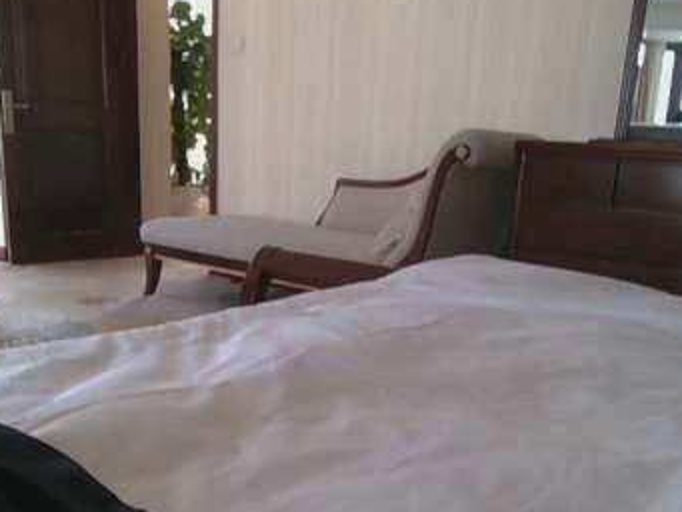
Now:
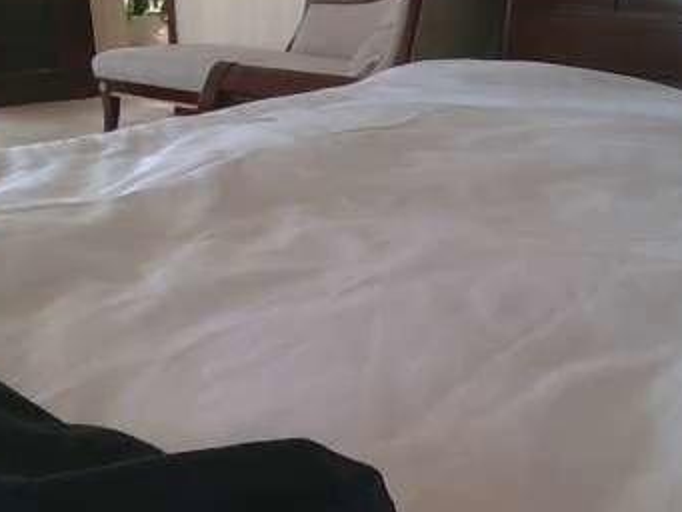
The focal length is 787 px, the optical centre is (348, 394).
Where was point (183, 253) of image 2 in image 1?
[268, 433]
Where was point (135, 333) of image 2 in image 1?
[243, 494]
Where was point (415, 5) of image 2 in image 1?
[434, 195]
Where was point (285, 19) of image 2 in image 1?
[315, 195]
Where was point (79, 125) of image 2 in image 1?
[121, 280]
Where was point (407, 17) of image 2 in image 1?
[426, 205]
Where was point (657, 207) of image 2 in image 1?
[624, 406]
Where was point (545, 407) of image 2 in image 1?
out of view
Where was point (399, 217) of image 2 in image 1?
[426, 409]
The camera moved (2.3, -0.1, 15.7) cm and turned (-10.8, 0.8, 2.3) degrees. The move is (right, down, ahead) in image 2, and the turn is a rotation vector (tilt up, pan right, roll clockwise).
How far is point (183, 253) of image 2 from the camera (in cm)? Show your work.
Same point in image 1: (268, 433)
Lens distortion: small
With the camera's turn undone = (268, 433) rotated by (10.8, -0.8, -2.3) degrees = (255, 287)
Disparity in x = 255 - 183 = 72 px
Pixels from centre = 255 - 348 = -93 px
Depth = (focal length * move right - pixels from centre * move ahead) / disparity = (787 * 2.3 - (-93) * 15.7) / 72 = (1810.1 - (-1460.1)) / 72 = 3270.2 / 72 = 45.4 cm
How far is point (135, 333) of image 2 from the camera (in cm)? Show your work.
Same point in image 1: (243, 494)
Lens distortion: small
With the camera's turn undone = (243, 494) rotated by (10.8, -0.8, -2.3) degrees = (234, 349)
Disparity in x = 234 - 135 = 99 px
Pixels from centre = 234 - 348 = -114 px
Depth = (focal length * move right - pixels from centre * move ahead) / disparity = (787 * 2.3 - (-114) * 15.7) / 99 = (1810.1 - (-1789.8)) / 99 = 3599.9 / 99 = 36.4 cm
